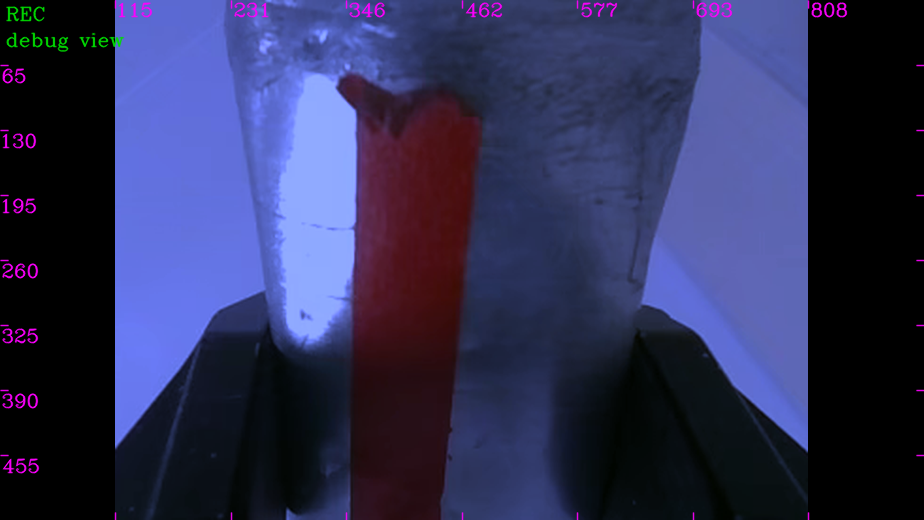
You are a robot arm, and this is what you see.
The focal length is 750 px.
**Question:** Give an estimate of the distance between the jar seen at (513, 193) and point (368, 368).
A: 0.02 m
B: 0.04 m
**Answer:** A

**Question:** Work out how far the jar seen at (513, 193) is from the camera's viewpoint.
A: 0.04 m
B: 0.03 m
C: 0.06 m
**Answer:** C

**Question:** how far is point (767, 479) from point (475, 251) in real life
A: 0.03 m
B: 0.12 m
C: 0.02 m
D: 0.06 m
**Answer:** A

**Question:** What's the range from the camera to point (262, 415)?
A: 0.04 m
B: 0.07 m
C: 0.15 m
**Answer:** B

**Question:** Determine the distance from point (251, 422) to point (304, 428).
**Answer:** 0.01 m.

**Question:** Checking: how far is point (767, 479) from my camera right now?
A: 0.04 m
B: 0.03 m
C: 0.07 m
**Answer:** C

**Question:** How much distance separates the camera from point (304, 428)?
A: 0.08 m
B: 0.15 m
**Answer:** A

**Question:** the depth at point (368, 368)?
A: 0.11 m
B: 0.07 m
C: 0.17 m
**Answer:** B

